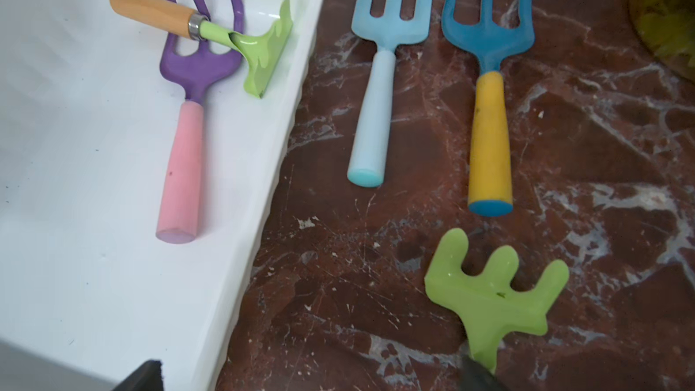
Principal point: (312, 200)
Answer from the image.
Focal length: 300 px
Operator: Estimate where the yellow handle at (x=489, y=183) is relative to the camera in 3D, returning x, y, z in metres with axes x right, y down, z forward.
Robot: (0.118, -0.012, 0.193)
